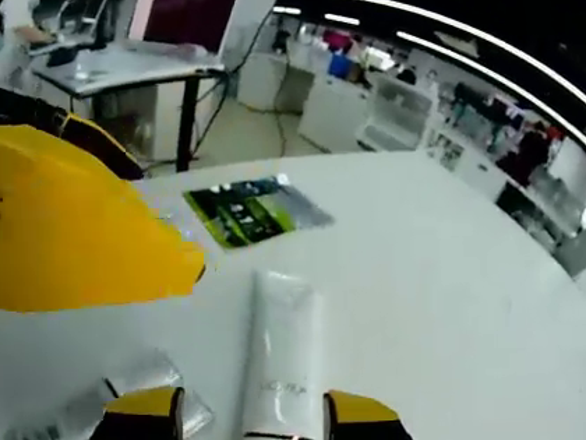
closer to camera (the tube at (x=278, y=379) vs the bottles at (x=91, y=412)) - the bottles
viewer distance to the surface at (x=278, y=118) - 3465 millimeters
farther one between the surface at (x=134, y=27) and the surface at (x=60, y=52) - the surface at (x=134, y=27)
